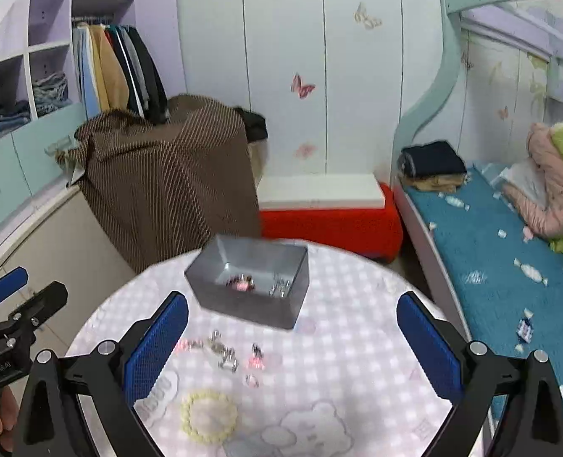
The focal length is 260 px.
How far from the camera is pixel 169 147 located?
0.638 meters

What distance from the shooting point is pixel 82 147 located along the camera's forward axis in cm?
68.7

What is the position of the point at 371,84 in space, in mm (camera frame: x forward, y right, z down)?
(1103, 445, -720)

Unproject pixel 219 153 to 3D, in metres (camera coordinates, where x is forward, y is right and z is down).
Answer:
(0.838, -0.211, -0.252)

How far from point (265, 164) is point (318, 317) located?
1.220 metres

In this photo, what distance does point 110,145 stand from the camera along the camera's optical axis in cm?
69.1

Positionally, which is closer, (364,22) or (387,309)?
(387,309)

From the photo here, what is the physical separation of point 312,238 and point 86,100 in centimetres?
120.6

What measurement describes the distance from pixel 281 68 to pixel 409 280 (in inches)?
49.48

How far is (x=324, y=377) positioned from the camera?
0.252 metres

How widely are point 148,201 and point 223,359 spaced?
62.0 centimetres

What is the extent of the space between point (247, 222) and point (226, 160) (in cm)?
30.0

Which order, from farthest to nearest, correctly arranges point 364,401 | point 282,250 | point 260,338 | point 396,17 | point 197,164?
point 396,17, point 197,164, point 282,250, point 260,338, point 364,401

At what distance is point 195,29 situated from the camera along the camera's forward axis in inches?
39.29

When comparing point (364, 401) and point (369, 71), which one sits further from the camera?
point (369, 71)

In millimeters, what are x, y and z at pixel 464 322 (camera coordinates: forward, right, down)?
(563, 511, 270)

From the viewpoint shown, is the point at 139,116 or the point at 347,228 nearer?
the point at 139,116

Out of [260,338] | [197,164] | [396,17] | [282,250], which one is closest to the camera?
[260,338]

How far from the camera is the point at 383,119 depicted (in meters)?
1.197

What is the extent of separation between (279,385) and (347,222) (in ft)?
3.273

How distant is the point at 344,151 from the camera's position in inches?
52.66

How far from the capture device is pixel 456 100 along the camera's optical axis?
40.91 inches

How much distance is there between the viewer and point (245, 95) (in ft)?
3.992
